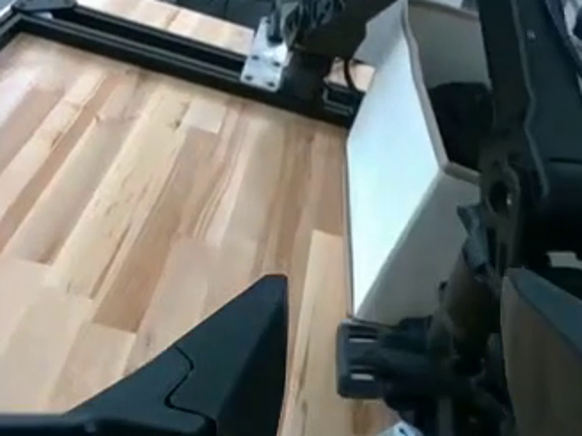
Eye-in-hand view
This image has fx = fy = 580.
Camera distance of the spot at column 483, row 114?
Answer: about 64.0cm
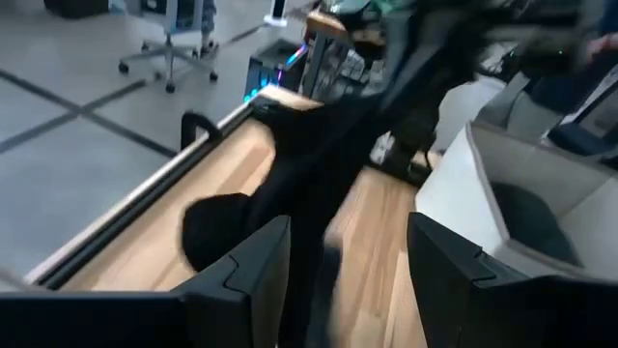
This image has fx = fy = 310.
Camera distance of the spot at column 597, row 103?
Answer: about 207.3cm
